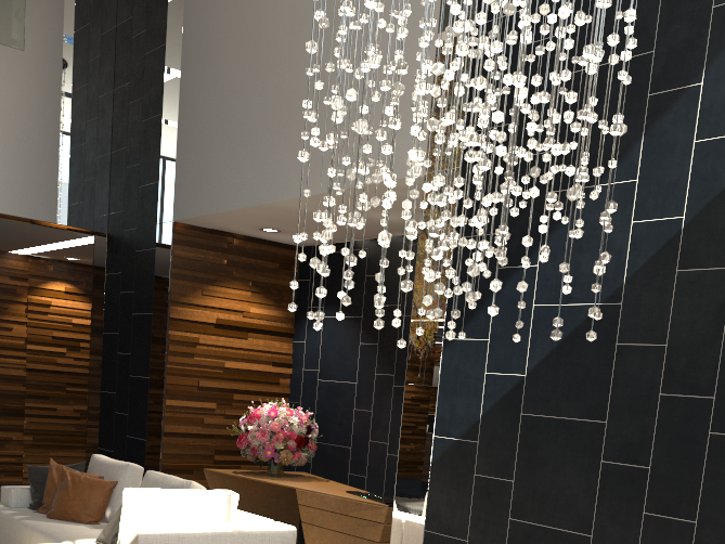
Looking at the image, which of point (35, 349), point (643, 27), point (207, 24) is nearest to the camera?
point (643, 27)

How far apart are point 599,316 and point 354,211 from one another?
3.41 feet

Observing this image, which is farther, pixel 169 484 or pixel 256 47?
pixel 256 47

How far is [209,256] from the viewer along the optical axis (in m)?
8.54

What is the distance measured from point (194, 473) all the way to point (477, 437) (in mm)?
3921

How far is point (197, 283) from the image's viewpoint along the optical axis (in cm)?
845

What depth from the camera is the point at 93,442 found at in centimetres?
929

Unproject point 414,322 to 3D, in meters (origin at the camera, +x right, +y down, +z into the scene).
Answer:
(0.31, 0.29, 5.70)

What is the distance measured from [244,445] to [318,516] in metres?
1.23

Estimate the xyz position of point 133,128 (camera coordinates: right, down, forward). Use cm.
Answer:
(-206, -123, 916)

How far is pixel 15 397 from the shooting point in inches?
457

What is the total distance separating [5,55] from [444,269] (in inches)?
207

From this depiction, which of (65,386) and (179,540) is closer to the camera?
(179,540)

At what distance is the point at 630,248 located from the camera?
15.0 ft

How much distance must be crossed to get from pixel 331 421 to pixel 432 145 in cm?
332

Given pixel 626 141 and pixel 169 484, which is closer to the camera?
pixel 626 141

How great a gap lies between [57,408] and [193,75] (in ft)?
17.8

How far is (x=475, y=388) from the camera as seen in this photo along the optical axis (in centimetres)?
521

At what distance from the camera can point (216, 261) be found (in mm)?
8568

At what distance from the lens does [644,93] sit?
468 cm

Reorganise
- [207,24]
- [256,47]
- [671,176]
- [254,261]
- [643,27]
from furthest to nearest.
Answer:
[254,261]
[207,24]
[256,47]
[643,27]
[671,176]

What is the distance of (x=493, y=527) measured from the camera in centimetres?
492

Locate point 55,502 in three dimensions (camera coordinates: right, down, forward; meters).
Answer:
(-2.21, 1.60, 6.55)
